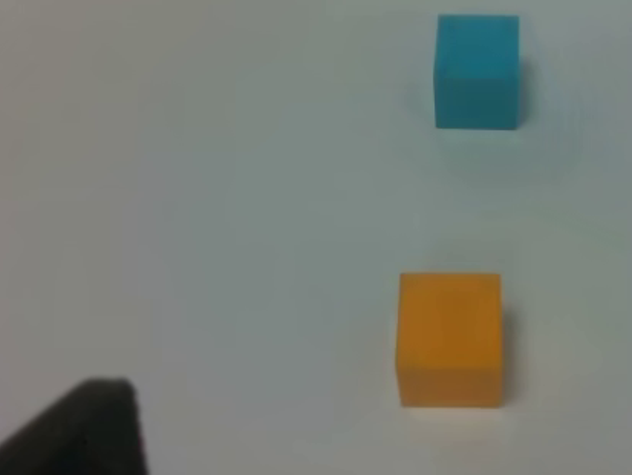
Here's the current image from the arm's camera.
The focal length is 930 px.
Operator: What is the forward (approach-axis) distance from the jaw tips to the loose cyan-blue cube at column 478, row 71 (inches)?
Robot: Around 10.8 inches to go.
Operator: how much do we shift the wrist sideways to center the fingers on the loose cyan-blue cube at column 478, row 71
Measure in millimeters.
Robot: It's 24 millimeters right.
